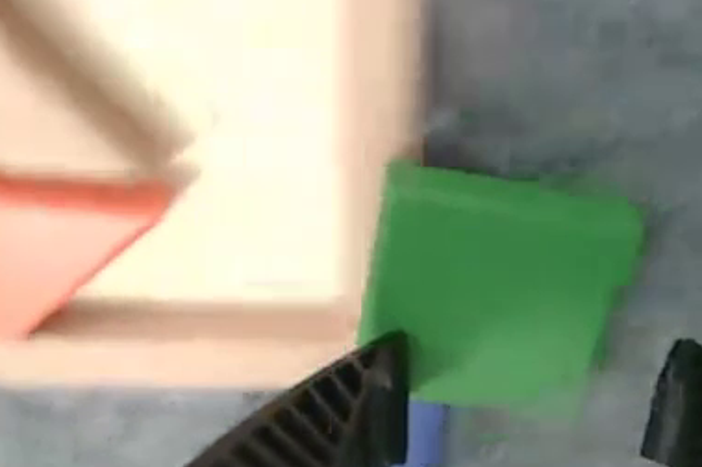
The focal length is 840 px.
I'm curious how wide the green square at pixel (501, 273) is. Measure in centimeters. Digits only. 3.6
